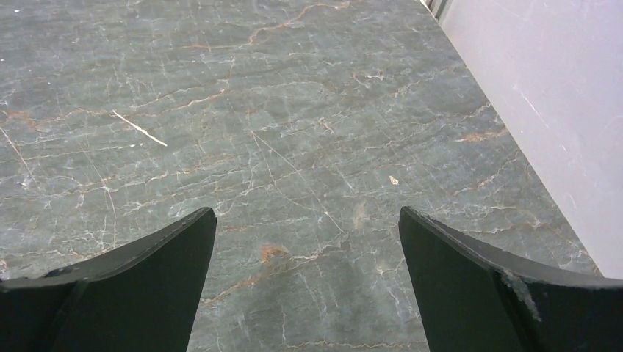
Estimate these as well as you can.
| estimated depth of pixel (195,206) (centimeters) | 24.2 |
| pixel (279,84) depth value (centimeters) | 34.0 |
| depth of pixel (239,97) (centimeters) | 32.1 |
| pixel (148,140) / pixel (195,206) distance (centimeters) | 8.2 |
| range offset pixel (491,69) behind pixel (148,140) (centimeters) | 13.7 |
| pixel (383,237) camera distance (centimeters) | 24.5 |
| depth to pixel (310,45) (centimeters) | 39.3 |
